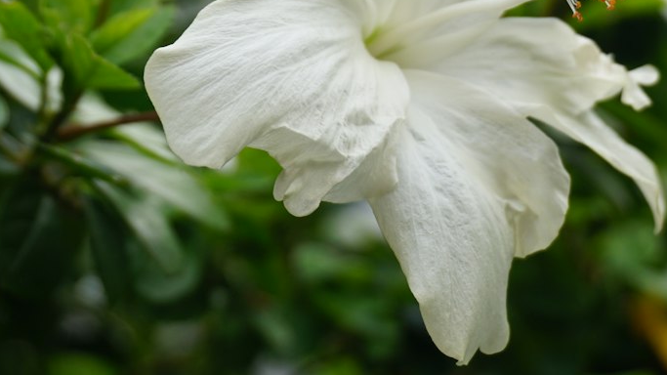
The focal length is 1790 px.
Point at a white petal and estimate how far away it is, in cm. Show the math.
Pixel: (466, 209)
Edges: (463, 361), (469, 86)
Size in pixels = √((469 − 463)² + (361 − 86)²) = 275 px
Actual size ≈ 5.2 cm
Distance = focal length × actual size / size in pixels = 1790 × 5.2 / 275 = 33.8 cm
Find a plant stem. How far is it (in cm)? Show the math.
Pixel: (104, 124)
Edges: (54, 136), (157, 112)
Size in pixels = √((157 − 54)² + (136 − 112)²) = 106 px
Actual size ≈ 2.3 cm
Distance = focal length × actual size / size in pixels = 1790 × 2.3 / 106 = 38.8 cm
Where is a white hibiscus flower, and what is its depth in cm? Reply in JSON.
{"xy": [409, 47], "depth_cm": 37.9}
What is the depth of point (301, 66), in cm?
33.4
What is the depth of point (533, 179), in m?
0.349
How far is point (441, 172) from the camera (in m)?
0.340
